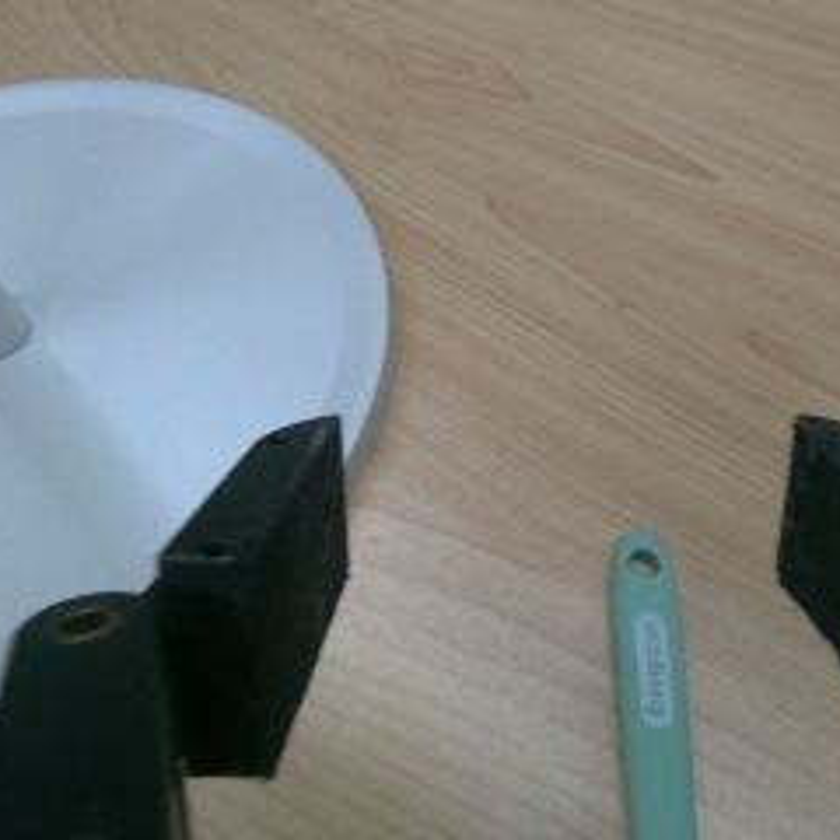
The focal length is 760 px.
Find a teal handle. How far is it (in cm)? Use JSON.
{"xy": [645, 593], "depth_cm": 17.5}
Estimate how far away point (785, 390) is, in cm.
20.9
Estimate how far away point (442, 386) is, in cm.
20.9
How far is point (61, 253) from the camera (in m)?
0.21
